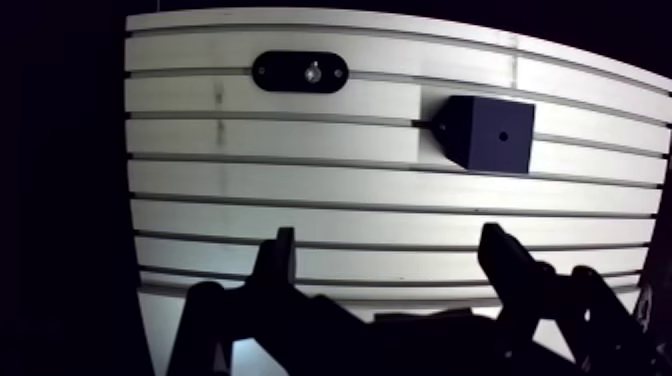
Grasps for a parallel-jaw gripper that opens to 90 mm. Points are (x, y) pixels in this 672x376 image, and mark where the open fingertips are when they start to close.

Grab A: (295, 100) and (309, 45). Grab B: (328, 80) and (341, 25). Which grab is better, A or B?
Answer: A

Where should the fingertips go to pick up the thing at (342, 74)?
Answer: [[299, 102], [303, 40]]

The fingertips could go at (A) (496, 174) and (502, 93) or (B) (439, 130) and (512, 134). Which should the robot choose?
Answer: A

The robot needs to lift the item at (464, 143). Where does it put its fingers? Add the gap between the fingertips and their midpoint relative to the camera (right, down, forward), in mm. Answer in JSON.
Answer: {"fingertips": [[476, 172], [477, 91]], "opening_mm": 88, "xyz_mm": [167, -64, 384]}

